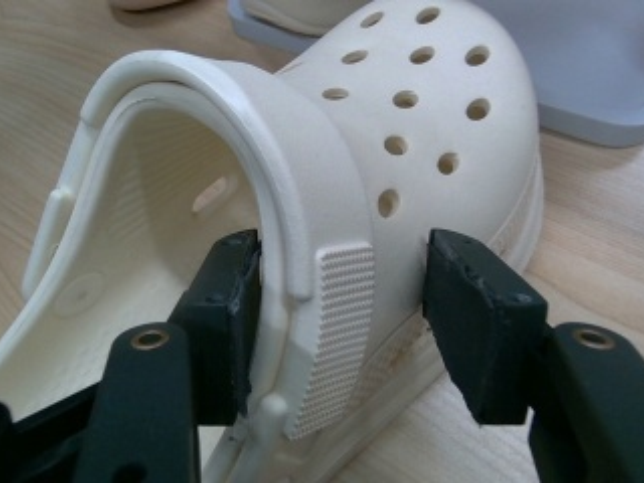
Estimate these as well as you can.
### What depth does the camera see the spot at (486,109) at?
About 12.1 centimetres.

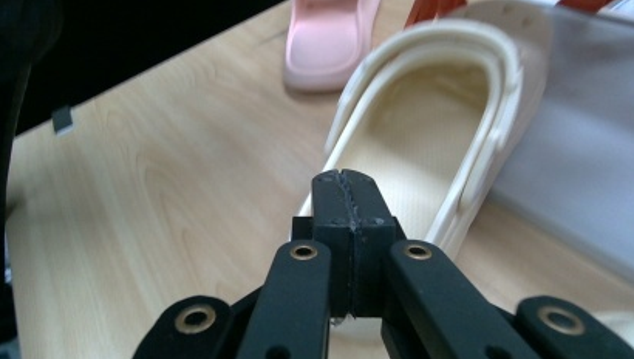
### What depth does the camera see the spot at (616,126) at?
About 24.8 centimetres.

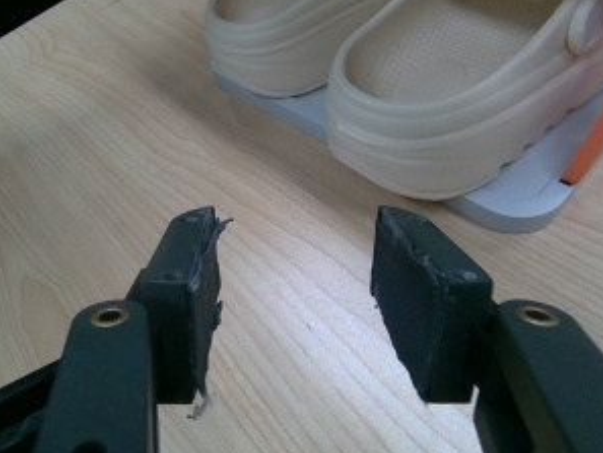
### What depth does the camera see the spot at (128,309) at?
About 7.0 centimetres.

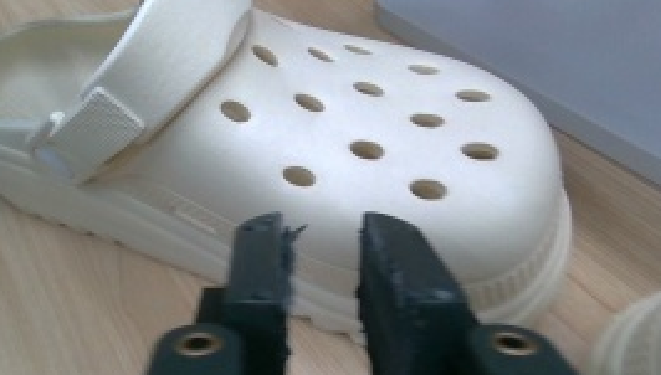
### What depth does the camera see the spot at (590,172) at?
About 22.9 centimetres.

